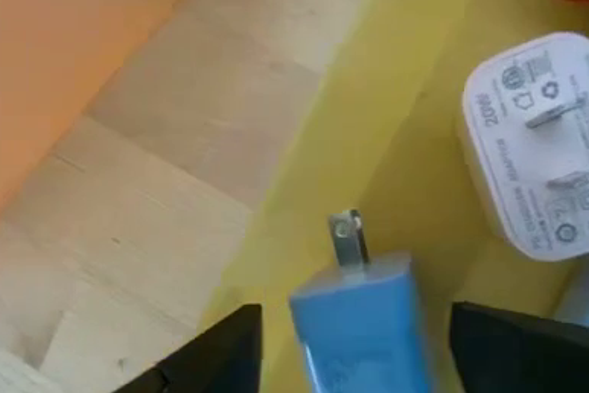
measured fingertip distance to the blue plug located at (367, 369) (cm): 1.0
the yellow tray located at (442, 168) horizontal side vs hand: right
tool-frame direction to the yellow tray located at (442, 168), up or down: up
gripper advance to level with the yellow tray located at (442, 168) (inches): 1.8
